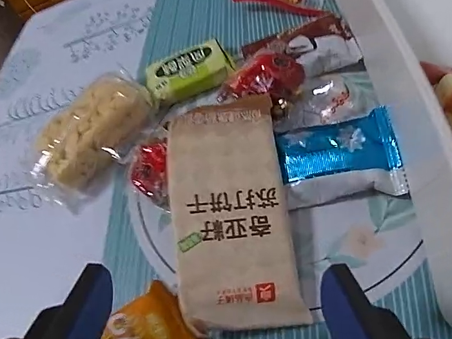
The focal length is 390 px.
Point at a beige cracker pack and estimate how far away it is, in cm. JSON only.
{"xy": [230, 212], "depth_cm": 19.6}
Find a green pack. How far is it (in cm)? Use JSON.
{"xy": [191, 67], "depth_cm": 28.4}
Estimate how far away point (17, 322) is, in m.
0.226
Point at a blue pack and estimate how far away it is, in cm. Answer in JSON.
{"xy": [336, 151], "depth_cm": 20.6}
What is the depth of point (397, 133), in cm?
19.8
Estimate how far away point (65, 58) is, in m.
0.386
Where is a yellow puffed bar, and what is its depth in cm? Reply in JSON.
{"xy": [89, 132], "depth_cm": 26.1}
